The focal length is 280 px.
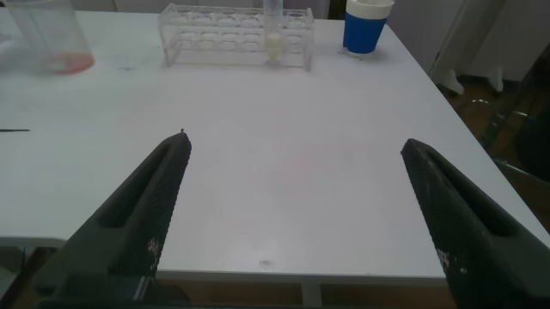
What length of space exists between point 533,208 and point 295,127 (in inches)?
52.08

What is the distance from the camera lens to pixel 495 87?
1719mm

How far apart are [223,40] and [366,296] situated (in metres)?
0.417

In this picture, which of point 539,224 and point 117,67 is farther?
point 117,67

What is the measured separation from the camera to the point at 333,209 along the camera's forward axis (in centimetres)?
27.0

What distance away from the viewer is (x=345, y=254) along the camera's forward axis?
0.236 meters

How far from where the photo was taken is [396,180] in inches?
11.71

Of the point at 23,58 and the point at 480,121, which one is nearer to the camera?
the point at 23,58

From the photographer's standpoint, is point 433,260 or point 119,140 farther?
point 119,140

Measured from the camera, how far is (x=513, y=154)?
4.314 ft

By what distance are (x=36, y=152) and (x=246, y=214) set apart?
0.255 meters

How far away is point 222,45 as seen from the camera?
1.568 feet

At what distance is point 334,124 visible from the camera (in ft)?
1.194

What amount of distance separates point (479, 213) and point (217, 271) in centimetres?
19.0

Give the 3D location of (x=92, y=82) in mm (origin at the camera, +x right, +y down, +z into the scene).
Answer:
(-273, -113, 418)

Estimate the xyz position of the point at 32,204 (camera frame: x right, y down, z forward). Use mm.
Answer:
(-230, 45, 264)

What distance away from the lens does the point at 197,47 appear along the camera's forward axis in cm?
47.5
